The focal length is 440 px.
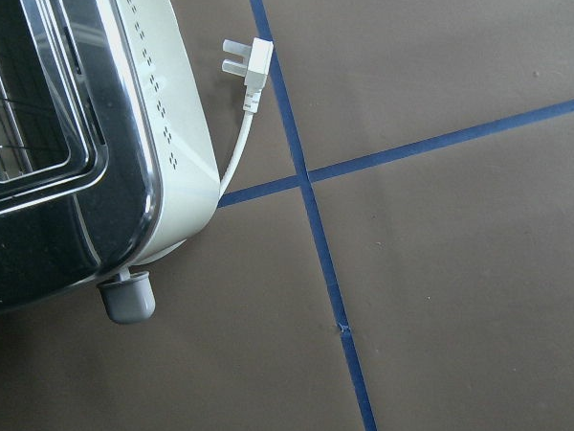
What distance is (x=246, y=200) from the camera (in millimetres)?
372

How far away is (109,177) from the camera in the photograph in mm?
193

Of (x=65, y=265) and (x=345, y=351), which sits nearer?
(x=65, y=265)

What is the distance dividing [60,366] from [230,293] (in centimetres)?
16.1

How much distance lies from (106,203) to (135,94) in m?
0.049

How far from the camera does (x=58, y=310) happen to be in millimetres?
382

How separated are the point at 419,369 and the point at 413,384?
0.014m

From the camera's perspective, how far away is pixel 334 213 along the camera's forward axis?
14.60 inches

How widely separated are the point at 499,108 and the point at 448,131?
1.79 inches

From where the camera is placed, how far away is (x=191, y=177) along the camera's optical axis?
26.1 cm

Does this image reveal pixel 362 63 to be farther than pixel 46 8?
Yes

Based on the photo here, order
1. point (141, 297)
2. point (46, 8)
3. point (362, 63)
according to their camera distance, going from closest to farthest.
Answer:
point (46, 8), point (141, 297), point (362, 63)

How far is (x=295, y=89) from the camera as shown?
36.5 cm

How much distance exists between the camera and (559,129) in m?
0.361

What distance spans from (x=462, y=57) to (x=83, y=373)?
0.414m

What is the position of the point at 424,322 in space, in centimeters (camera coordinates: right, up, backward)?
(11.6, -9.0, -37.4)

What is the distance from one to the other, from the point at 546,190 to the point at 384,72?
16.6 cm

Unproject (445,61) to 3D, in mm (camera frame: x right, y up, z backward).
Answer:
(128, 125, -361)

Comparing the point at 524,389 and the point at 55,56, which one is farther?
the point at 524,389

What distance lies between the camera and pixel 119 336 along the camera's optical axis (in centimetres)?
38.2

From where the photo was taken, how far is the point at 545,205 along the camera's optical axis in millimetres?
365

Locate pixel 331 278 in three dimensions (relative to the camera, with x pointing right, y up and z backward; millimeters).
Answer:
(38, -53, -374)

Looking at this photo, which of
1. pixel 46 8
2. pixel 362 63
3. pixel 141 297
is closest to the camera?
pixel 46 8
